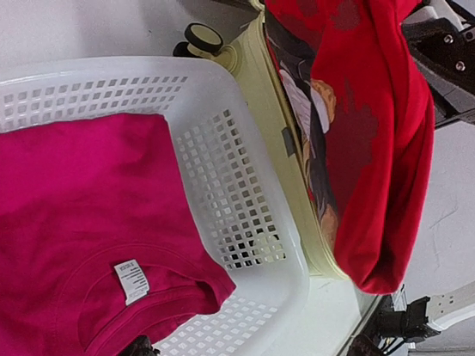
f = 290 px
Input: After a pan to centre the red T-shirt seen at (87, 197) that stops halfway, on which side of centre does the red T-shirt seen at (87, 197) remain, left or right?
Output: left
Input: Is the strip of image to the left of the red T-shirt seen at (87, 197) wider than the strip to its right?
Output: no
